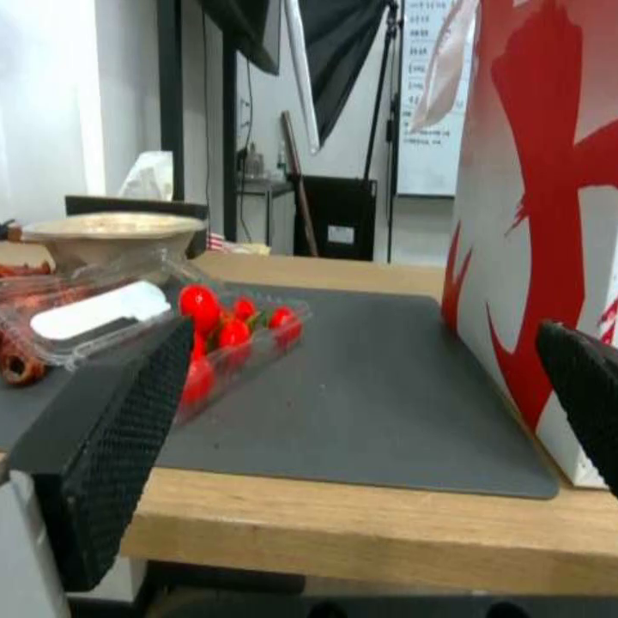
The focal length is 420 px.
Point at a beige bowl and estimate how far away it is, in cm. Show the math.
Pixel: (76, 241)
Endpoints: (46, 247), (205, 224)
Size in the image = √((205 - 46)² + (247 - 224)²) = 161 px
Actual size ≈ 19.6 cm
Depth = focal length × actual size / size in the image = 420 × 19.6 / 161 = 51.1 cm
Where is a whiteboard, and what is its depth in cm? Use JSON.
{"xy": [428, 151], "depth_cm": 250.2}
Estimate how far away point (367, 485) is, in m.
0.239
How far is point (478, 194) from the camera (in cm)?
37.0
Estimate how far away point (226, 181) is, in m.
1.419
